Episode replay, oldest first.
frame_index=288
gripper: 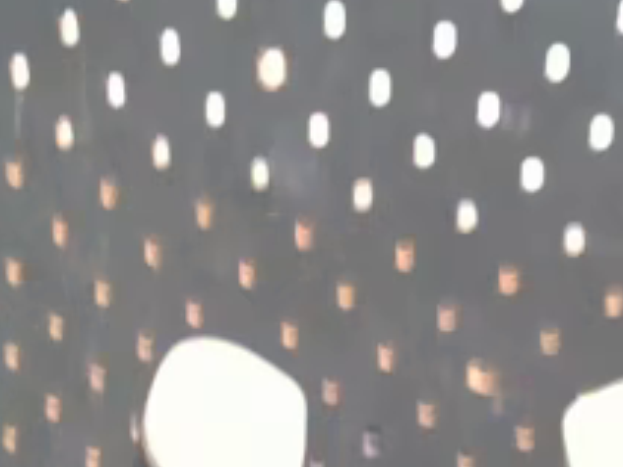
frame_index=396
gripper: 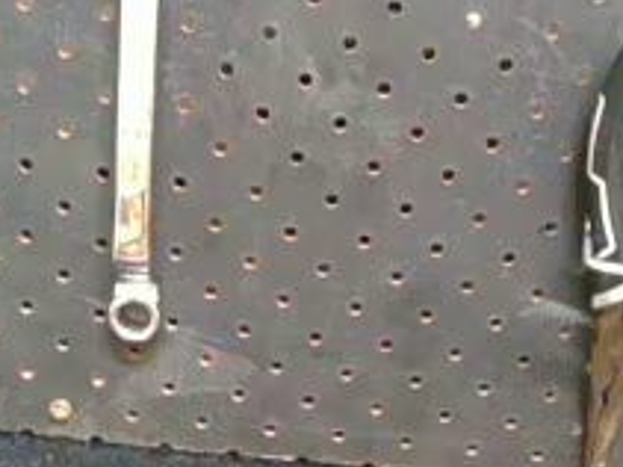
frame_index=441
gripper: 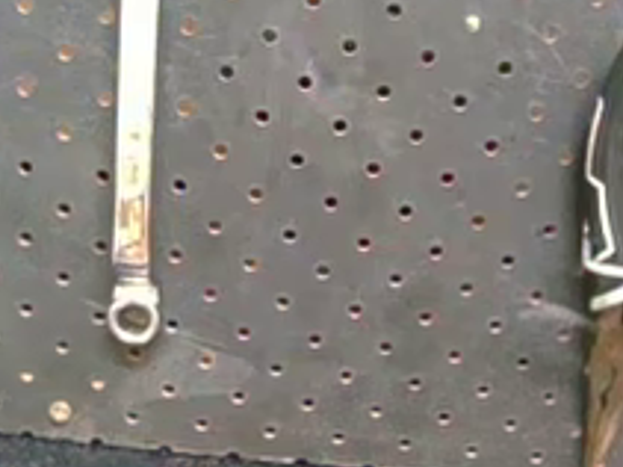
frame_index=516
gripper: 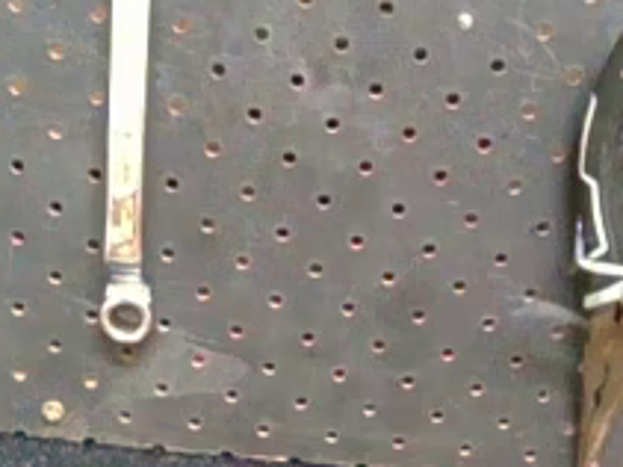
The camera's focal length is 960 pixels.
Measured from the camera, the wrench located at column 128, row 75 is 12.8 inches away.
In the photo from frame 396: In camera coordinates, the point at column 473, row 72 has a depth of 12.7 inches.
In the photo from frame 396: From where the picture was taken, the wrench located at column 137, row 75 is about 12.8 inches away.
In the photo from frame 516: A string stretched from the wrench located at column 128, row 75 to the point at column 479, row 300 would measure 5.7 inches.
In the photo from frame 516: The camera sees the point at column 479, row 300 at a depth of 13.7 inches.
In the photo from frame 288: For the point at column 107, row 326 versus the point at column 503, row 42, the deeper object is the point at column 107, row 326.
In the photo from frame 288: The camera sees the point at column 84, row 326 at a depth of 10.3 inches.
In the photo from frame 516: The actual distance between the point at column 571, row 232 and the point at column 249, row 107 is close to 4.7 inches.
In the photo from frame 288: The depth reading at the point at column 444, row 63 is 8.8 inches.
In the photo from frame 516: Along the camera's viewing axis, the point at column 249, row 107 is 13.0 inches out.
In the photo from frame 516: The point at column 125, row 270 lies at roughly 13.6 inches from the camera.
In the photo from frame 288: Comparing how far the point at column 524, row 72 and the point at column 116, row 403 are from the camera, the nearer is the point at column 524, row 72.
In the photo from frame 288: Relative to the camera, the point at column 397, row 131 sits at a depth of 9.0 inches.
